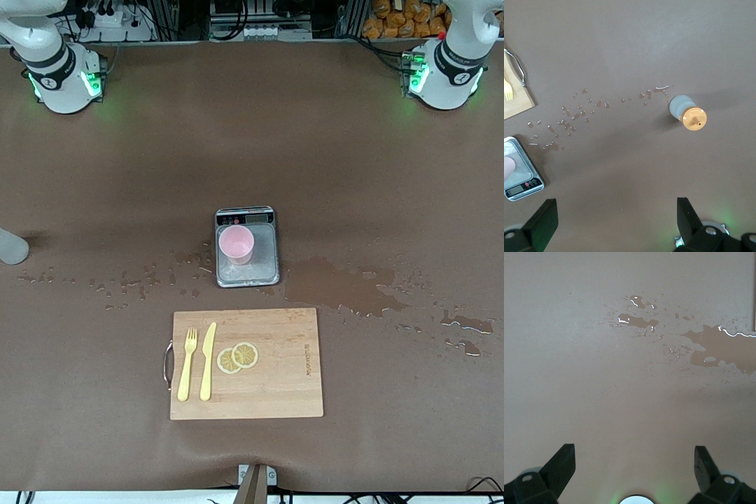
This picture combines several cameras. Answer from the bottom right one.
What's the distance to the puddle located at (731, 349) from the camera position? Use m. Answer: 0.598 meters
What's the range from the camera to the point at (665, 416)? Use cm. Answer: 65.7 centimeters
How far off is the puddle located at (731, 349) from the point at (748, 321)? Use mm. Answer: 96 millimeters
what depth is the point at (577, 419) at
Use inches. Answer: 27.1 inches
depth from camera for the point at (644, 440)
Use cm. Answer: 67.9 centimeters
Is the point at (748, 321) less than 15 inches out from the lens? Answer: No
